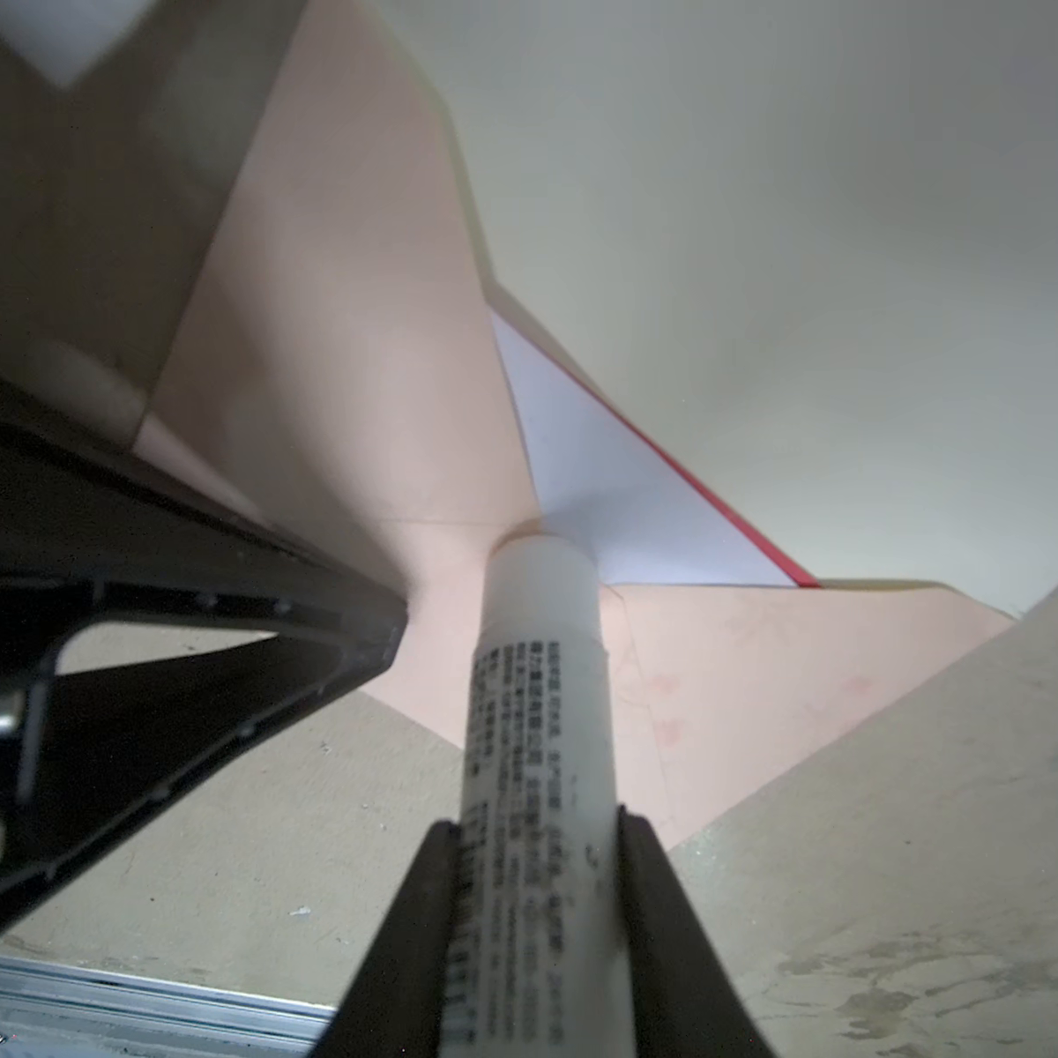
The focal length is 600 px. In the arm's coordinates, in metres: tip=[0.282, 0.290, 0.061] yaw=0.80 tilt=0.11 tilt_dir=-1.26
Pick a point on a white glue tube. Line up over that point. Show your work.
White glue tube: pixel (539, 964)
Spot straight below the gripper: (542, 641)
Gap right in the picture ≈ 0.002 m
Gap up in the picture ≈ 0.020 m (as if seen from straight overhead; perspective puts the point's pixel below the landing spot)
Picture right, in the arm's axes = (cos(yaw), sin(yaw)) = (cos(0.80), sin(0.80)) = (0.697, 0.717)
Picture up, in the arm's axes = (-sin(yaw), cos(yaw)) = (-0.717, 0.697)
Move = gap right · picture right + gap up · picture up = 0.002 · (0.697, 0.717) + 0.020 · (-0.717, 0.697) = (-0.013, 0.015) m
Target = tip + move = (0.282, 0.290) + (-0.013, 0.015) = (0.269, 0.305) m
Distance to move = √((-0.013)² + 0.015²) = 0.01985 m
Lined up before moving (within 0.02 m)? 0.01985 < 0.02, so yes
